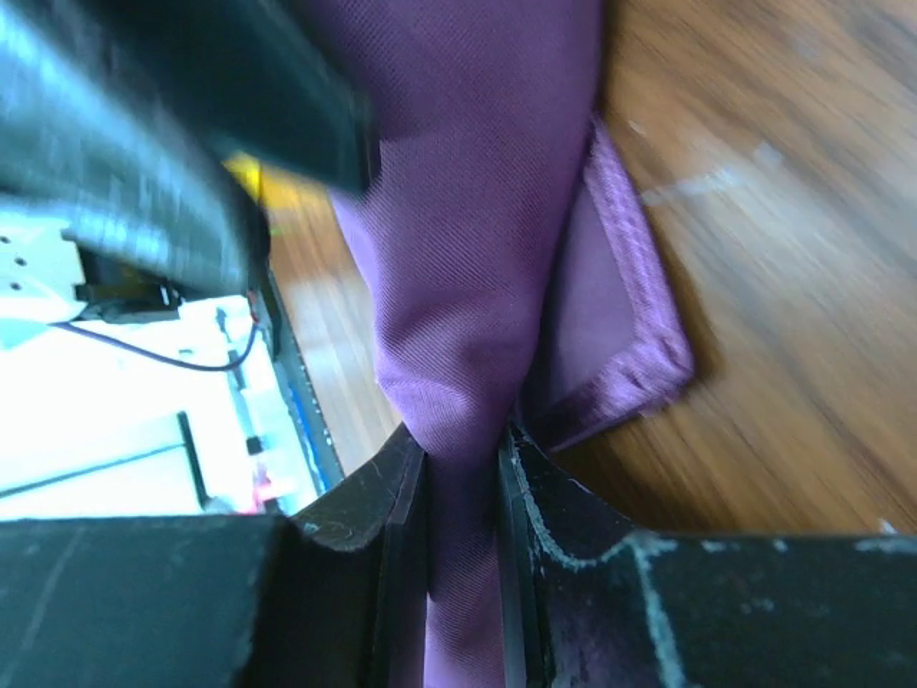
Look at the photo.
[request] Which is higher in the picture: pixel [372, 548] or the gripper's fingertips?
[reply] The gripper's fingertips.
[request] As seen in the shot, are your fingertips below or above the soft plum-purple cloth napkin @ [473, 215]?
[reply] Below.
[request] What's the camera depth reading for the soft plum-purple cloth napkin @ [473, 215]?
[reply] 10.1 cm.
